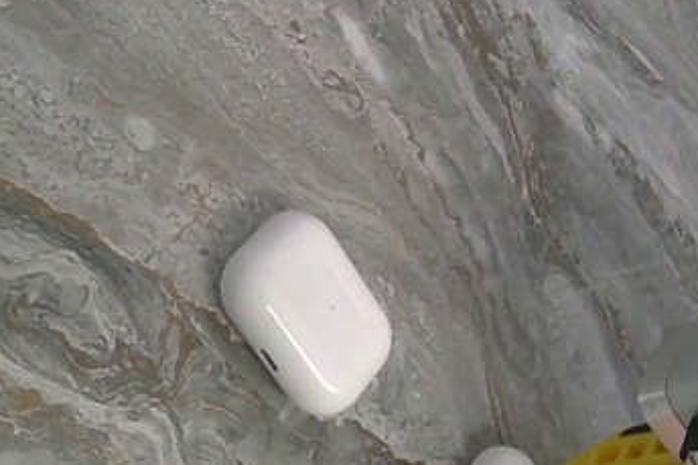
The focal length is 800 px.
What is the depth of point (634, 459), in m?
0.287
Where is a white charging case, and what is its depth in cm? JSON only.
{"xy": [305, 309], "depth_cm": 23.5}
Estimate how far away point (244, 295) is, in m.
0.234
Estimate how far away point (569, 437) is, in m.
0.342
